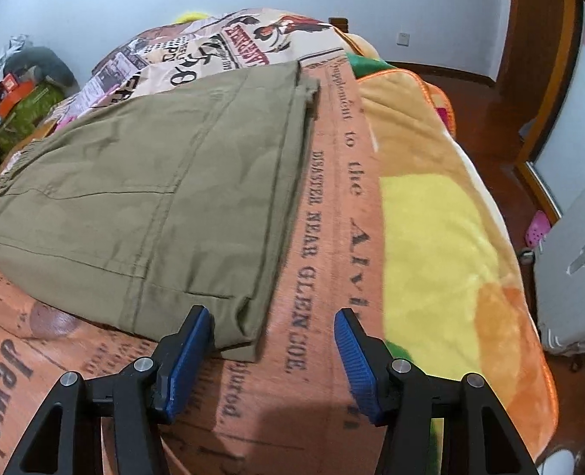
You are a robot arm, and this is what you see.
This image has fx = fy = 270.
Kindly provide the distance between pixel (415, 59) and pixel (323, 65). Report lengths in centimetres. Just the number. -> 167.0
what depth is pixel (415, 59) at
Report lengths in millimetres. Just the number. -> 1383
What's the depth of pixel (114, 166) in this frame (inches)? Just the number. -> 6.9
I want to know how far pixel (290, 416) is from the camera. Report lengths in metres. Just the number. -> 0.086
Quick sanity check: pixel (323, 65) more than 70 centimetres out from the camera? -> No.
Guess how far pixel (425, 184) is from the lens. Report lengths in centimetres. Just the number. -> 20.4
